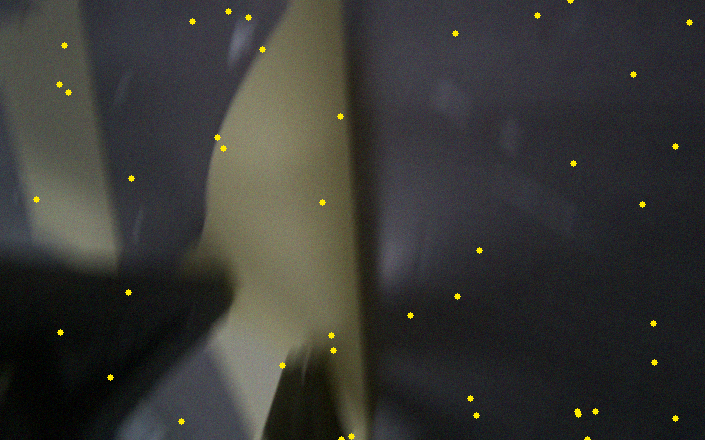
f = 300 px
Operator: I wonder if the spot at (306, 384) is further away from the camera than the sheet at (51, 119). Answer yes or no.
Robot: no
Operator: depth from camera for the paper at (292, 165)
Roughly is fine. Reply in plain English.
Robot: Estimated at 8 cm.
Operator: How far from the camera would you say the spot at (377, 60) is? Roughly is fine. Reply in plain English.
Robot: Roughly 7 cm.
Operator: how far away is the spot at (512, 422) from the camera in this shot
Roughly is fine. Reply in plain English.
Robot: Depth: 8 cm.
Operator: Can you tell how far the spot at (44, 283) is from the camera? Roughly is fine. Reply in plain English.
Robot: Looks like 7 cm.
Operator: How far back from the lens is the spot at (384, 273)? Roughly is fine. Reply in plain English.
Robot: I'd say 9 cm.
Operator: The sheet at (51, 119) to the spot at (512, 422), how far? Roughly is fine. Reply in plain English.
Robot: Roughly 26 cm in a straight line.
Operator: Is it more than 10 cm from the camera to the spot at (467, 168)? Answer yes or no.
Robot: no
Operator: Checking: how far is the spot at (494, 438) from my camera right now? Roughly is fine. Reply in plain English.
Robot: 9 cm from the camera.
